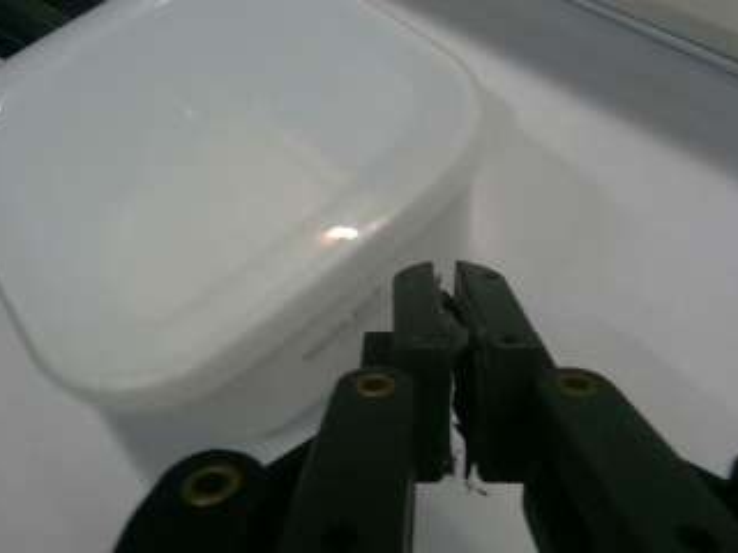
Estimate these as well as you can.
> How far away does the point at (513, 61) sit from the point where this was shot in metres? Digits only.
0.206
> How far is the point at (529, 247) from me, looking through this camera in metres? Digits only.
0.165
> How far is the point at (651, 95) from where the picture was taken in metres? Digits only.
0.185
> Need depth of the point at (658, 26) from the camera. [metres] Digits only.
0.191
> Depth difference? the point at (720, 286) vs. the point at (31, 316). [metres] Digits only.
0.039
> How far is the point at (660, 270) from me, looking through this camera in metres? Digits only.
0.152
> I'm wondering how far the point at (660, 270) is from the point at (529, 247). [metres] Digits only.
0.041
